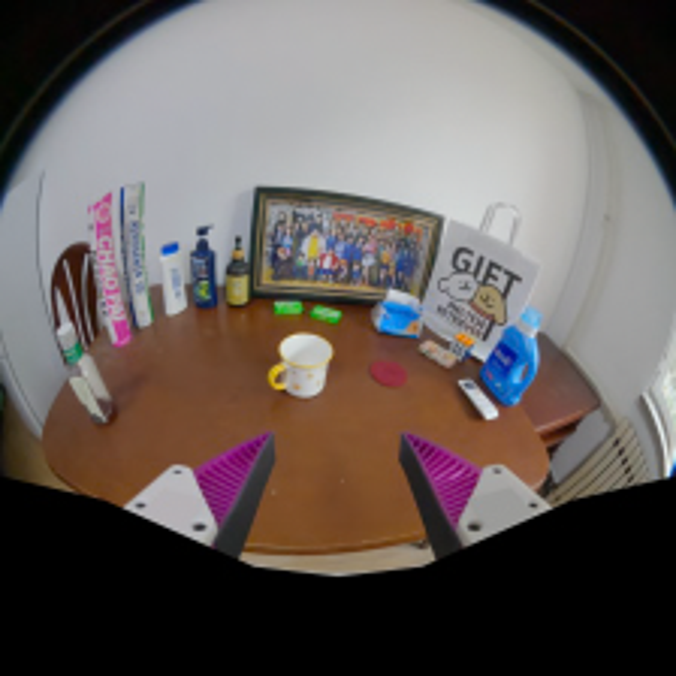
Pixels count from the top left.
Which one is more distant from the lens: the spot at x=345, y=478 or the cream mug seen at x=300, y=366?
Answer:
The cream mug seen at x=300, y=366 is the more distant one.
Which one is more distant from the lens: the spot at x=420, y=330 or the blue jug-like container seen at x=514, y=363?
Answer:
The spot at x=420, y=330 is the more distant one.
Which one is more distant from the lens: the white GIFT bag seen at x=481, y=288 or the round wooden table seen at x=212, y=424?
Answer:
The white GIFT bag is the more distant one.
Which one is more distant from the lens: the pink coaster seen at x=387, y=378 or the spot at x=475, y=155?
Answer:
The spot at x=475, y=155 is the more distant one.
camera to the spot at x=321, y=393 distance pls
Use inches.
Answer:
It's about 20.3 inches away.
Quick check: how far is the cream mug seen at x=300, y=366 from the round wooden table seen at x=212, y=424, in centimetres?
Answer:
Approximately 18.9 centimetres.
